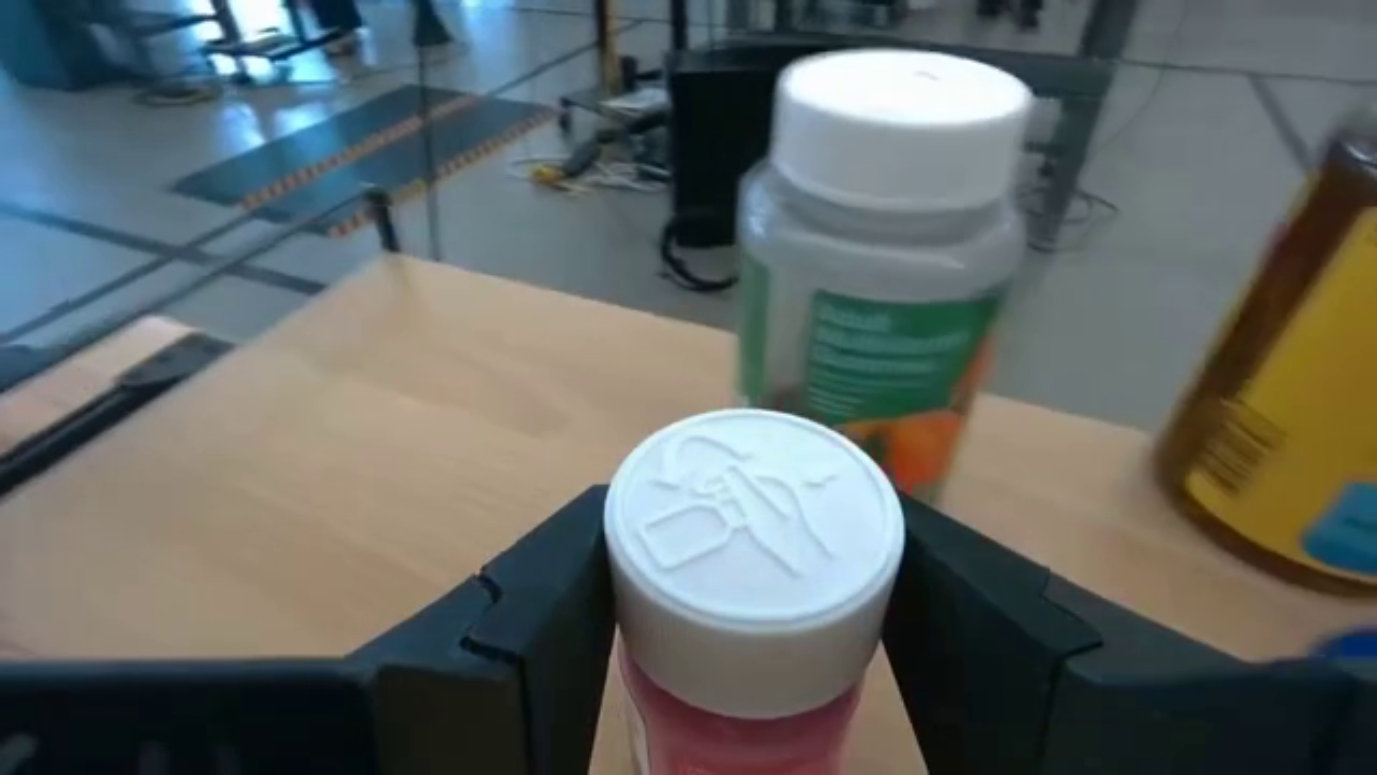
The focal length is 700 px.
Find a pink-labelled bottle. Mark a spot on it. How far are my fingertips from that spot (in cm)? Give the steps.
Where the fingertips would meet: pixel (750, 510), depth ≈ 10.9 cm
Pink-labelled bottle: pixel (751, 571), depth ≈ 8.0 cm
Forward = object depth - fingertip depth = 8.0 - 10.9 = -2.9 cm
Right of the fingertips ≈ -0.3 cm
Down from the fingertips ≈ 0.2 cm
Distance = sqrt(forward^2 + right^2 + down^2) = sqrt((-2.9)^2 + (-0.3)^2 + 0.2^2) = 2.9 cm
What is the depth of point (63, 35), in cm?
348.3
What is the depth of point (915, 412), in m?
0.16
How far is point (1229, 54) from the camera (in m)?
3.58
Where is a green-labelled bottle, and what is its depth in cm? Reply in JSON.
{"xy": [893, 257], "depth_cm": 13.8}
